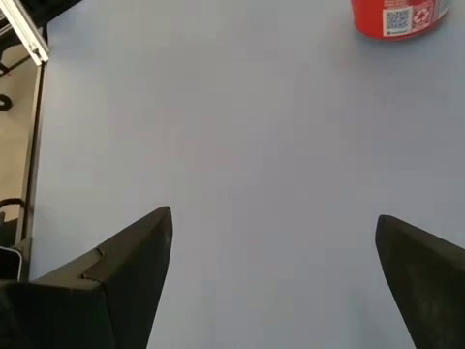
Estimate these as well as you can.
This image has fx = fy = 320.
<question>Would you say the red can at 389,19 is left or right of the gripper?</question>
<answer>right</answer>
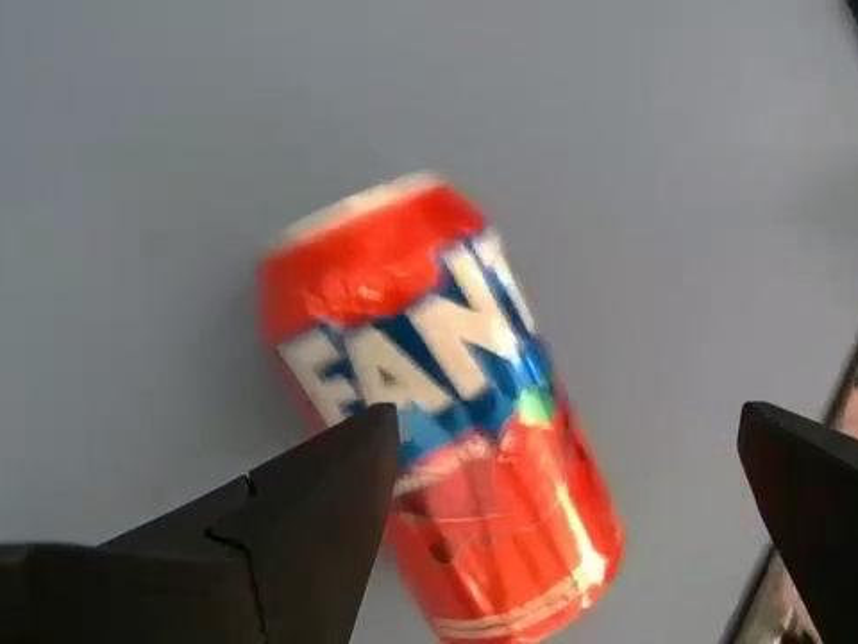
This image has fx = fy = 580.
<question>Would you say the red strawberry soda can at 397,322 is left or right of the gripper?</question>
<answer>left</answer>
